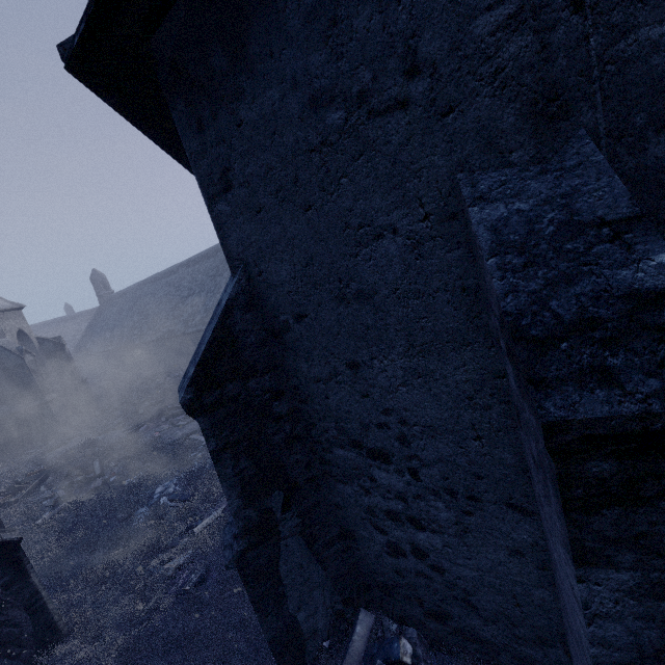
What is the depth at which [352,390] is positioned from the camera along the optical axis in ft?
10.8

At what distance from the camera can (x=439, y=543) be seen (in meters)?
3.36

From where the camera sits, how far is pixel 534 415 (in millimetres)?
1447

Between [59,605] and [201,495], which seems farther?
[201,495]

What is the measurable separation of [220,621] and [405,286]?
19.1 ft

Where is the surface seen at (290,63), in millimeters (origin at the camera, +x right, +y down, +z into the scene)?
(-313, -1997, 2473)

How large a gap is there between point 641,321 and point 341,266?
1979mm

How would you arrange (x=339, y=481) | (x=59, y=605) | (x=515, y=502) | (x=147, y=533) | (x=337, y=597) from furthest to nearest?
1. (x=147, y=533)
2. (x=59, y=605)
3. (x=337, y=597)
4. (x=339, y=481)
5. (x=515, y=502)

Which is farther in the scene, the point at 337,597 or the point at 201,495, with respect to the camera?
the point at 201,495

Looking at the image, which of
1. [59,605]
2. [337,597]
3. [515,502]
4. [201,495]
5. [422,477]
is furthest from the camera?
[201,495]

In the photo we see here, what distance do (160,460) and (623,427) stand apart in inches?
518

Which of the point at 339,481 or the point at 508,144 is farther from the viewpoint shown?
the point at 339,481

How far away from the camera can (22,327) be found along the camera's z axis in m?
19.2

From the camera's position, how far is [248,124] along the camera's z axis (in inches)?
113

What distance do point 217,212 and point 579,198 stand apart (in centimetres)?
307

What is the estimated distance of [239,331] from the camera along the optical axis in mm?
3471

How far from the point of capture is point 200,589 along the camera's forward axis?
5.64 meters

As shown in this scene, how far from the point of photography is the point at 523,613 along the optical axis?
3.08 meters

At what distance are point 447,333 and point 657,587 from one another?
1.64 metres

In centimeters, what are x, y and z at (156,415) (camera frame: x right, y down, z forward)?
(-872, 409, 1645)

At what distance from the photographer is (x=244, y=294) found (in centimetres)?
349

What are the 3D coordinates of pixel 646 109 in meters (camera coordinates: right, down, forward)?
(1.85, -1.31, 1.96)

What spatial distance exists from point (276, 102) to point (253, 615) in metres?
6.51
